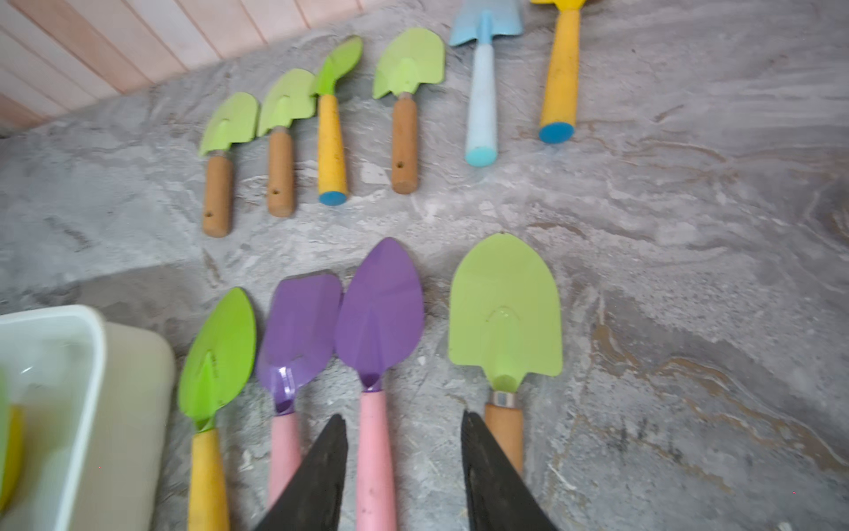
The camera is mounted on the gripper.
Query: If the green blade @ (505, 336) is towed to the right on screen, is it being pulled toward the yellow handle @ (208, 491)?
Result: no
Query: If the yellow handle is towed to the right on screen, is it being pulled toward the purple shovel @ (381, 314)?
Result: yes
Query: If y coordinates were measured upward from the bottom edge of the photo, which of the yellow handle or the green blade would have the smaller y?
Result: the yellow handle
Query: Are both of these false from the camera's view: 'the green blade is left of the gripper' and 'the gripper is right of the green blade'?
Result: yes
